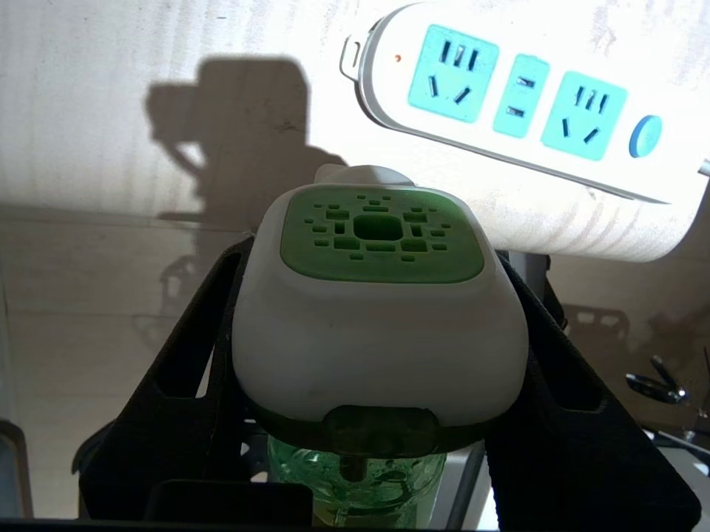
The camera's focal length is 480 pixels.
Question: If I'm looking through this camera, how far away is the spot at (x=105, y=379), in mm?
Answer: About 1091 mm from the camera.

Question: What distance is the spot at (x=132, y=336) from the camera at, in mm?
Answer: Its depth is about 1053 mm.

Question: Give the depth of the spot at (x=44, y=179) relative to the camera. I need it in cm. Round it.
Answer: Close to 23 cm.

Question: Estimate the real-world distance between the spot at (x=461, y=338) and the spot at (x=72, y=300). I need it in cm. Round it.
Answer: Roughly 112 cm in a straight line.

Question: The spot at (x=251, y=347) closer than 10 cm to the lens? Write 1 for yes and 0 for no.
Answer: 1

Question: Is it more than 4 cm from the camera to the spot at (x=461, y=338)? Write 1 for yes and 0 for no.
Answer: 1

